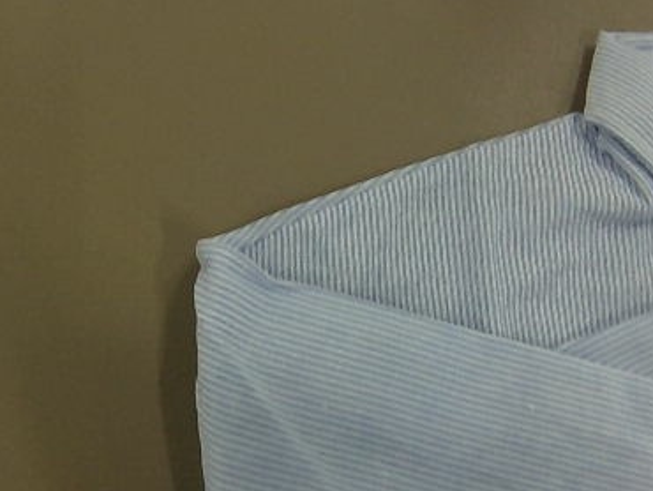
The camera sees the surface at (512,400) at a depth of 0.311 m.
The vector from the surface at (359,477) to the surface at (443,53) has a length of 0.173 m.
The direct distance between the surface at (521,85) and the surface at (512,400) works out to 0.128 m.
The surface at (359,477) sits 0.297 m from the camera.
The actual distance between the surface at (18,147) and the surface at (639,318) is close to 0.248 m.
Relative to the camera, the surface at (443,53) sits at a depth of 0.345 m.
The z-distance from the camera to the surface at (639,318) is 0.328 m.
The distance between the lens and the surface at (69,71) is 0.319 m.
